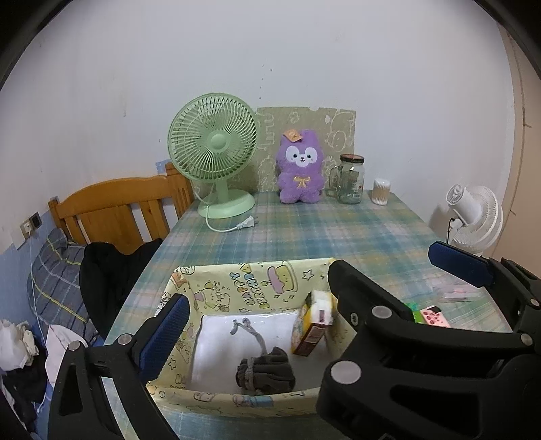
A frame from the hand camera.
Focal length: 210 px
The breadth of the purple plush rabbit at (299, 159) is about 12.5 cm.
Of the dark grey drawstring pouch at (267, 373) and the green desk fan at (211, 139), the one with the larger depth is the green desk fan.
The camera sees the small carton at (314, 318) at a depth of 18.6 cm.
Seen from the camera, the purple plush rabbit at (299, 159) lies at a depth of 55.3 cm.
